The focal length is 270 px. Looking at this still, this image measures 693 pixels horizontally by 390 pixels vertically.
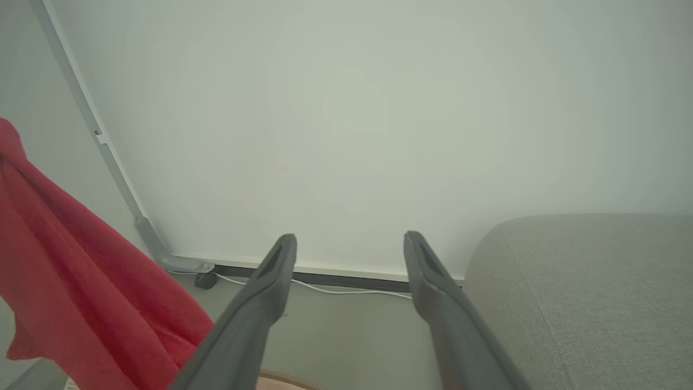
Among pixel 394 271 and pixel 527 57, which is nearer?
pixel 527 57

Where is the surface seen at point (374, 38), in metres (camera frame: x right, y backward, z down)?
(0.056, -0.496, -0.332)

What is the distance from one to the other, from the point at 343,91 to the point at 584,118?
18.23 inches

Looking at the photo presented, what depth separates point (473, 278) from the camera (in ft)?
1.580

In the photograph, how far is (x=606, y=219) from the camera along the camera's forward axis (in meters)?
0.400

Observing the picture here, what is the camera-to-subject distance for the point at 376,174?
63.3 cm

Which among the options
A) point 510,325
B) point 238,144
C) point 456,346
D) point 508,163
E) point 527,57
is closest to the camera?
point 456,346

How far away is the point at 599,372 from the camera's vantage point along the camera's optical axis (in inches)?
8.49

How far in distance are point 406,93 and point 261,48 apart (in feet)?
1.022

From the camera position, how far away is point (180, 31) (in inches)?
22.16

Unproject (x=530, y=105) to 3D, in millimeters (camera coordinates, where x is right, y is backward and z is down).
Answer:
(350, -491, -205)

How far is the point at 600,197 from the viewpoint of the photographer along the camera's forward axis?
1.785ft

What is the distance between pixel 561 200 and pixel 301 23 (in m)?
0.652

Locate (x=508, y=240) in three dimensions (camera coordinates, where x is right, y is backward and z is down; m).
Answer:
(0.261, -0.421, 0.040)

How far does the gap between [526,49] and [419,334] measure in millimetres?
642

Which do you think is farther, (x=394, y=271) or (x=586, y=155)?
(x=394, y=271)

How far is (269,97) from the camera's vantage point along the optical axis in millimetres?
597

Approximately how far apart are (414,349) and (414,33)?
0.670 m

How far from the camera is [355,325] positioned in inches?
28.08

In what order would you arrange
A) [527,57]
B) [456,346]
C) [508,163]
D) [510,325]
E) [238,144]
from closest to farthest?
[456,346], [510,325], [527,57], [508,163], [238,144]

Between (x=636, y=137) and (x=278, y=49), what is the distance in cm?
71.5

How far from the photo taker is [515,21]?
0.434 metres
